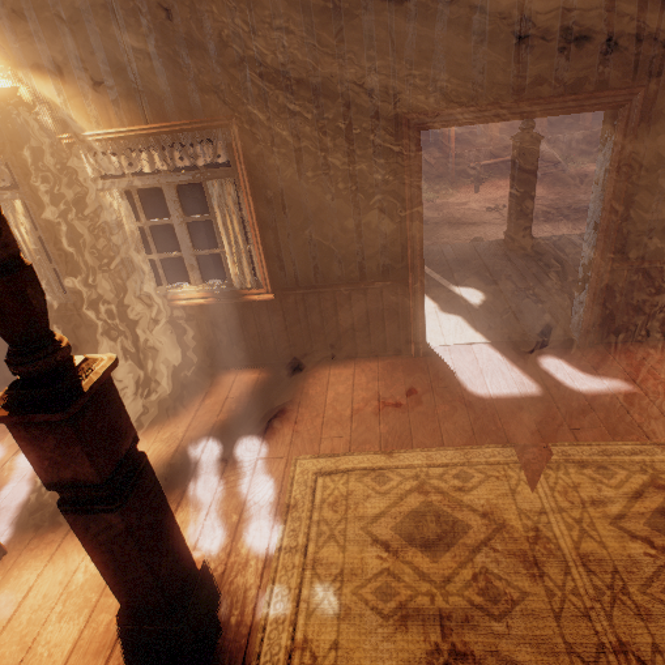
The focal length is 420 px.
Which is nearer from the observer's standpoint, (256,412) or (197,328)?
(256,412)

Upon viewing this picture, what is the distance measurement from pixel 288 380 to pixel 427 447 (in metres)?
1.58

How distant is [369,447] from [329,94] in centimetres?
283

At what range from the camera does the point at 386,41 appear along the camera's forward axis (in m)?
2.96

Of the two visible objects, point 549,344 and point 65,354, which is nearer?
point 65,354

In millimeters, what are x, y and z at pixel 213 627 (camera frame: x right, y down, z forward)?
(-657, 1628, 2481)

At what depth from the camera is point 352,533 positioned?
9.20ft

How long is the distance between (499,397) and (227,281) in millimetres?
2781

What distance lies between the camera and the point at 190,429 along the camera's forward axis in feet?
12.7

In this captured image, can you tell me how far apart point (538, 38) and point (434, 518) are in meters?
3.46

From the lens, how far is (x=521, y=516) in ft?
8.98

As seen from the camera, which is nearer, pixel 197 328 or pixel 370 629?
pixel 370 629

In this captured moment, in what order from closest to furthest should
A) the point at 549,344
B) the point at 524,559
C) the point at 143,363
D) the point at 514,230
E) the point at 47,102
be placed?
the point at 524,559 → the point at 47,102 → the point at 549,344 → the point at 143,363 → the point at 514,230

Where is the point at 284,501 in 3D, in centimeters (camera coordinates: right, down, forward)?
(-34, 119, 311)

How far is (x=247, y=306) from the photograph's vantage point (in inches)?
167

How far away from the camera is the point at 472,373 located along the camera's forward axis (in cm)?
403

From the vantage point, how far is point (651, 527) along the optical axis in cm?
257

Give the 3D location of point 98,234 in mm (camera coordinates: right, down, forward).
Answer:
(-2182, -925, 3895)

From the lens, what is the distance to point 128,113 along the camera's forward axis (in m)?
3.38

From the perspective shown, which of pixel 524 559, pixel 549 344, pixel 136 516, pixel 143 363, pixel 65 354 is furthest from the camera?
pixel 143 363

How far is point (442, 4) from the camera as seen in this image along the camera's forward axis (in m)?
2.81

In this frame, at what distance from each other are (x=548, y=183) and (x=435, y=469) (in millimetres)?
13017

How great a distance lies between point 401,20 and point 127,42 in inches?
83.0
